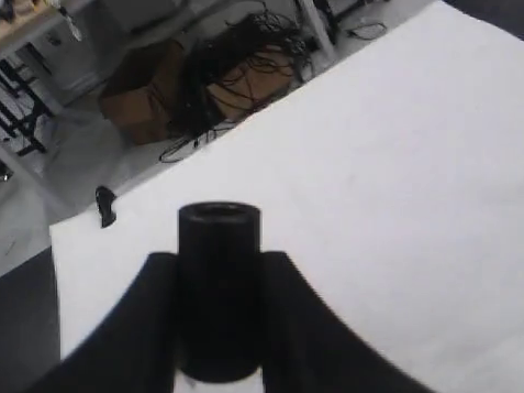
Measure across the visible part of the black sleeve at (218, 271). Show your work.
Actual span: about 3.4 cm
Edge pixels: (217, 201), (222, 382)
Span in the image = sqrt((222 - 217)^2 + (382 - 201)^2) = 181 px
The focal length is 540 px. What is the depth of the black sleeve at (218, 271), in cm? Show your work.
Distance = focal length * actual span / span in the image = 540 * 3.4 / 181 = 10.1 cm
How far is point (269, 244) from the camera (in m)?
0.534
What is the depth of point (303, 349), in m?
0.079
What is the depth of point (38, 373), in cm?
56.3
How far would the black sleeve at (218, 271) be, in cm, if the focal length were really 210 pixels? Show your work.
Distance = focal length * actual span / span in the image = 210 * 3.4 / 181 = 3.9 cm
